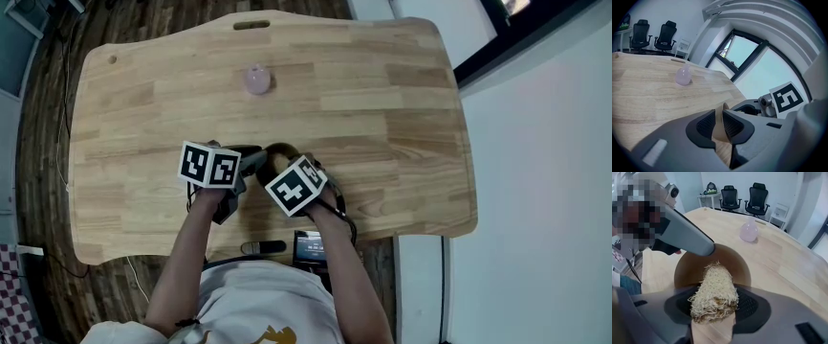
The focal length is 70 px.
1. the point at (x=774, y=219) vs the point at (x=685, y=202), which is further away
point at (x=685, y=202)
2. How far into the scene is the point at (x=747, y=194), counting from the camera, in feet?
4.8
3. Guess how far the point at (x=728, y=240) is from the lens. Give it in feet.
0.9
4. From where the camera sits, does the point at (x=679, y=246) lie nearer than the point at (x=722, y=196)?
yes
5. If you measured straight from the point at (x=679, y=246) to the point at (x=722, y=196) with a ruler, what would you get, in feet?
8.3
